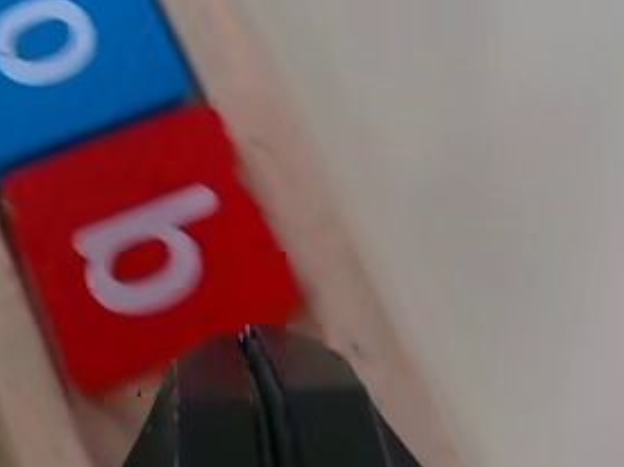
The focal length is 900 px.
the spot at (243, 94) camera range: 12.8 cm.
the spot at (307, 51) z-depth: 14.4 cm.
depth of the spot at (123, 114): 12.0 cm.
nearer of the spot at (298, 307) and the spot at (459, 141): The spot at (298, 307).
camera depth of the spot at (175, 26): 13.0 cm.
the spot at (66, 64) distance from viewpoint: 12.2 cm.
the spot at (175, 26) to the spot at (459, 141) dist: 4.5 cm.
